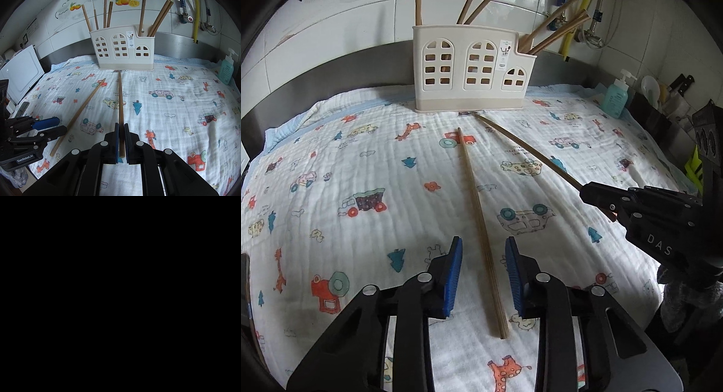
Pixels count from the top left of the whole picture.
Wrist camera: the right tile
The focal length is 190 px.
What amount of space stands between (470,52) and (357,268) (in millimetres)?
281

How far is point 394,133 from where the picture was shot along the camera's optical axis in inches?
8.63

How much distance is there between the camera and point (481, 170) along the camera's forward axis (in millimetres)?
194

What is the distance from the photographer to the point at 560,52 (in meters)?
0.40

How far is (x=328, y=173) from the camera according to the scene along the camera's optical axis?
16.3 centimetres

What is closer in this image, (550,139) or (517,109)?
(550,139)

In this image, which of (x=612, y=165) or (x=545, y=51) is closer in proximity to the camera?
(x=612, y=165)

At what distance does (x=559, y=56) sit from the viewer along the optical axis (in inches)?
15.02

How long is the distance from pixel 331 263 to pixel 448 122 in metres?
0.23

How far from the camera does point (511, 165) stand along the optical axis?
203 millimetres

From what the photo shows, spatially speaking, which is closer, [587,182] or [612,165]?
[587,182]

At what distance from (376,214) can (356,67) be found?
1.035 feet

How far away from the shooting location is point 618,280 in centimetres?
12.9

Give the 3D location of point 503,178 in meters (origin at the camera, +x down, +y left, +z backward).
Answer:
(-0.017, -0.021, -0.190)

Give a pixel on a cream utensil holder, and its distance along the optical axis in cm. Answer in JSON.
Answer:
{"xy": [471, 68], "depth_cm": 22.3}

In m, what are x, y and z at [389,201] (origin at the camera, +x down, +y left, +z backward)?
(0.006, 0.086, -0.155)

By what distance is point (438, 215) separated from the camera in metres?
0.15

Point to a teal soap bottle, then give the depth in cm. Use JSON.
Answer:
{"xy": [615, 97], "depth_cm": 37.5}

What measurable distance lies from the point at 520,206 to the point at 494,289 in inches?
3.15
